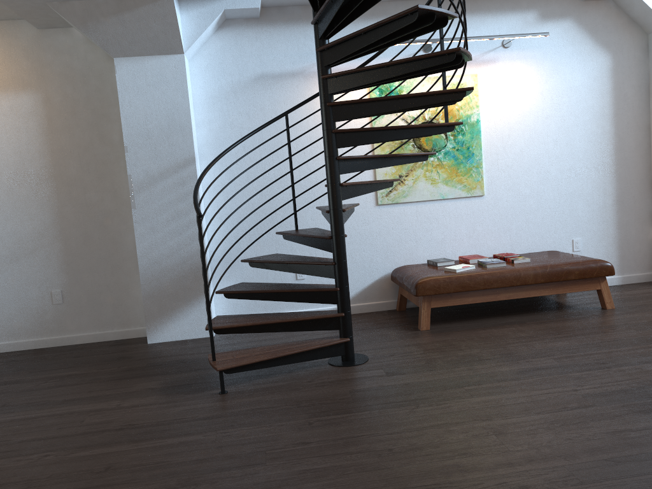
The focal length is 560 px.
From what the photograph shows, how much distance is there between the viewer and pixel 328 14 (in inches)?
141

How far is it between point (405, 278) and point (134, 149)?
2.66 meters

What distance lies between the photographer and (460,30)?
5513 millimetres

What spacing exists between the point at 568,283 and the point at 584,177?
1421mm

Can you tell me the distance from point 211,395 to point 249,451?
0.93 meters

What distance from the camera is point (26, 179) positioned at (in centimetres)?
517

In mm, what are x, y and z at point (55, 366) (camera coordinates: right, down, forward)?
(-2230, 1006, 4659)

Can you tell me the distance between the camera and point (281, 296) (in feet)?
13.9

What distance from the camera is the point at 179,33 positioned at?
4789 millimetres

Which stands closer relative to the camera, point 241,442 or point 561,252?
point 241,442

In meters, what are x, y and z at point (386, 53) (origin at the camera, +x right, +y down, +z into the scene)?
(0.59, -1.85, 5.45)

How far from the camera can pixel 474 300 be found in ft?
16.0

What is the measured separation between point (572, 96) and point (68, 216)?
506 centimetres

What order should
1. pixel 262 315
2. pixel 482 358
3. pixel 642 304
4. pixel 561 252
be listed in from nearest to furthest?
pixel 482 358 → pixel 262 315 → pixel 642 304 → pixel 561 252

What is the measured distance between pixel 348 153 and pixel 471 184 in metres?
1.28

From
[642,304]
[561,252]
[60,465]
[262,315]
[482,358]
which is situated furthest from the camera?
[561,252]

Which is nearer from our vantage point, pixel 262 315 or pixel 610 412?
pixel 610 412

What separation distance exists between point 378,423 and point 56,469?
64.7 inches

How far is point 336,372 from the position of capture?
154 inches

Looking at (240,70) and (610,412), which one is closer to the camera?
(610,412)

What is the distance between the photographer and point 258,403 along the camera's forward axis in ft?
11.3

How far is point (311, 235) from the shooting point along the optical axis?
4.30 meters

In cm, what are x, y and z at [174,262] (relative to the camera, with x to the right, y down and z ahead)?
(-137, 16, 510)
